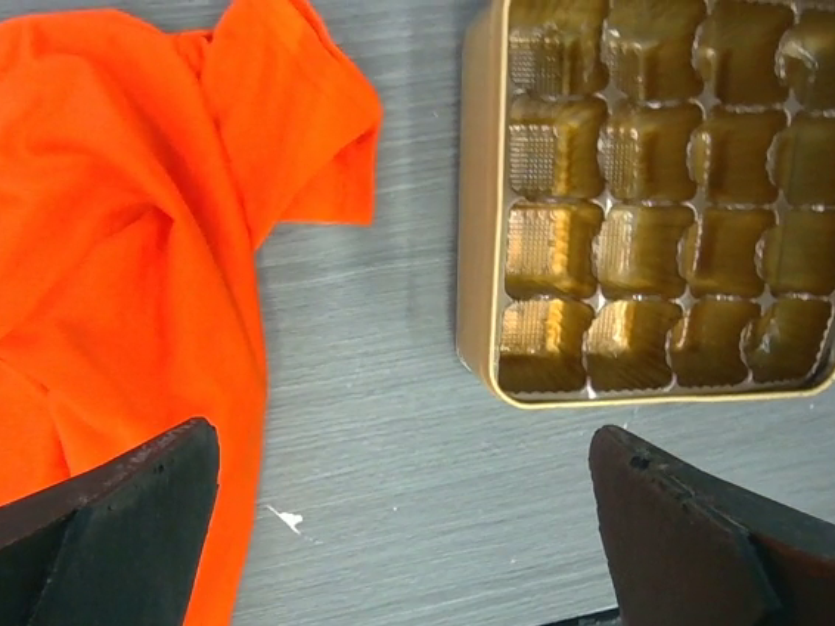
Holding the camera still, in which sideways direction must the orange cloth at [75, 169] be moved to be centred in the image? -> Right.
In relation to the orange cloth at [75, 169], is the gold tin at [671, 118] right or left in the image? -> Right.
